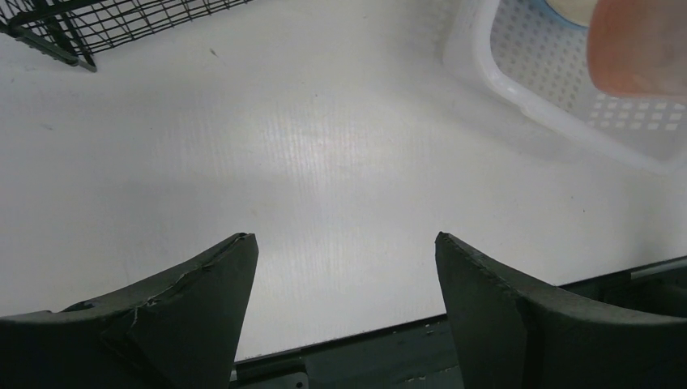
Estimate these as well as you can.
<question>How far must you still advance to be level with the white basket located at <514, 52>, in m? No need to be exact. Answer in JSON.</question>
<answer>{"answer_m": 0.27}</answer>
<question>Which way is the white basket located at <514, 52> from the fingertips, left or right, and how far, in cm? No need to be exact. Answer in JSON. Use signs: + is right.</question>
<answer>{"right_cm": 17}</answer>
